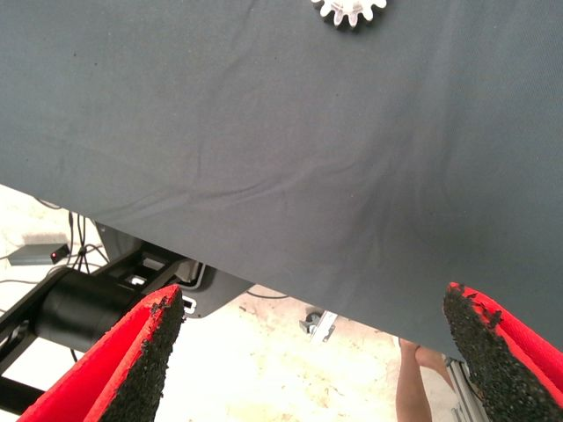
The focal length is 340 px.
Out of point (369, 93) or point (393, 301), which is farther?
point (393, 301)

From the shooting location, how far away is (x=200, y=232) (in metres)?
0.305

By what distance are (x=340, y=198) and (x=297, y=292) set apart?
0.102 m

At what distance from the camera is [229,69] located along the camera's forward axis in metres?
0.251

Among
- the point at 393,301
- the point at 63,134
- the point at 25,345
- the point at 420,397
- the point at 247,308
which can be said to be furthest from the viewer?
the point at 247,308

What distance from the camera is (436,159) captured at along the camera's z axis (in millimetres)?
262

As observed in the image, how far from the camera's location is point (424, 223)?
0.933ft

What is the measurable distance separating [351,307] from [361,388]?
1.439 metres

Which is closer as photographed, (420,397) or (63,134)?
(63,134)

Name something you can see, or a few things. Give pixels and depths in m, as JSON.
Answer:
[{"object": "black stand", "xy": [84, 308], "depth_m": 0.524}, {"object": "person", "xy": [412, 387], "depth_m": 1.148}]

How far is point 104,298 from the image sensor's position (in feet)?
1.772

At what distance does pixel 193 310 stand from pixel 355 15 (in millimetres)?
1050

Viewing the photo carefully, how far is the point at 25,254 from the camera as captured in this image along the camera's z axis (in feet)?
4.195

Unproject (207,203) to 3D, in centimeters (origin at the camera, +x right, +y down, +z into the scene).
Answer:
(-6.9, -0.2, 29.4)

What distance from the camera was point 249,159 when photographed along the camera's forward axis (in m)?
0.277

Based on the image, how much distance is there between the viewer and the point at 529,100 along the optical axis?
0.236 m

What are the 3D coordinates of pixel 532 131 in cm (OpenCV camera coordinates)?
(18.0, -5.5, 24.5)

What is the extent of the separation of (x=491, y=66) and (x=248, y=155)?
0.610 feet
